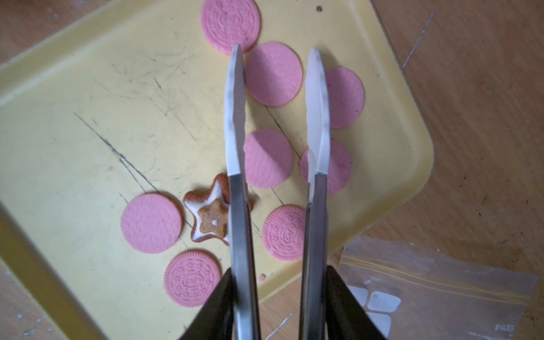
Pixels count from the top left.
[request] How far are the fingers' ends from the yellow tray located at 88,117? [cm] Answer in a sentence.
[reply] Right now, the yellow tray located at 88,117 is 16.3 cm from the gripper tips.
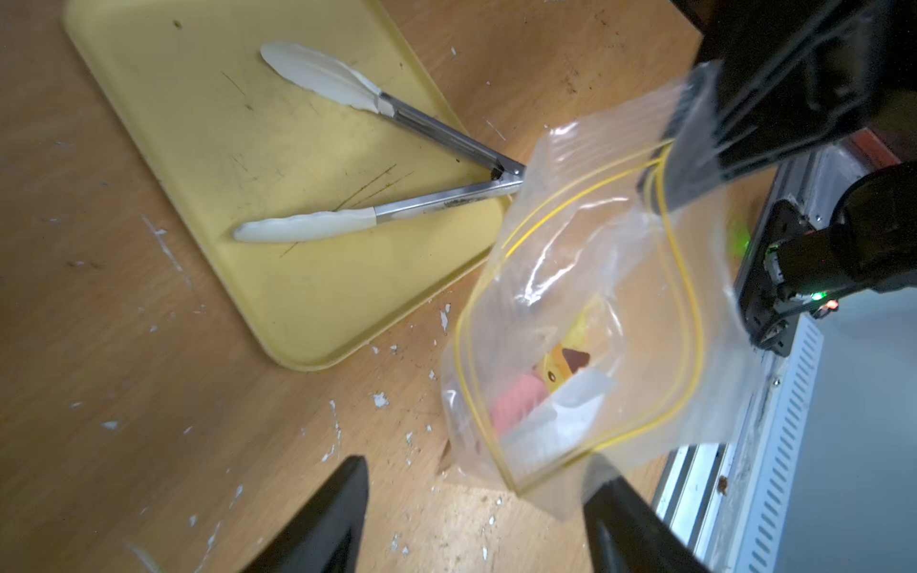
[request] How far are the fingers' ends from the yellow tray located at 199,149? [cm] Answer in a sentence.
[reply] Right now, the yellow tray located at 199,149 is 27.9 cm from the gripper tips.
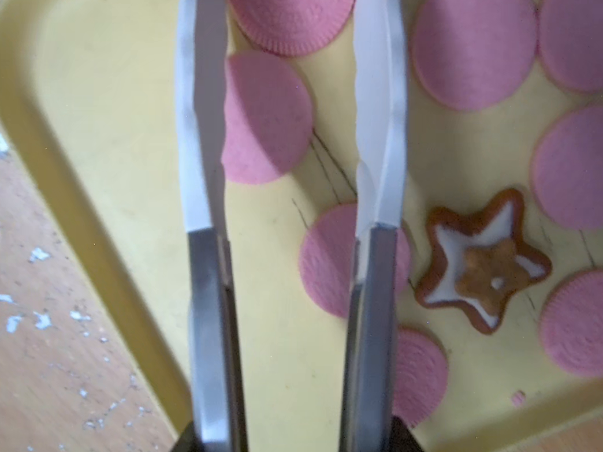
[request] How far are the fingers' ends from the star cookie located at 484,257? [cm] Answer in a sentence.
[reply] Right now, the star cookie located at 484,257 is 8.8 cm from the gripper tips.
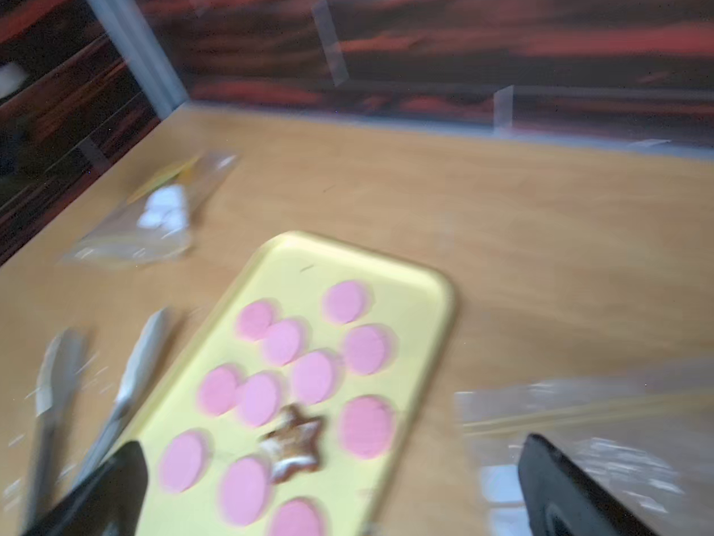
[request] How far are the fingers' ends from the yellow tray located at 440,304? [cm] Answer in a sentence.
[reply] Right now, the yellow tray located at 440,304 is 26.2 cm from the gripper tips.
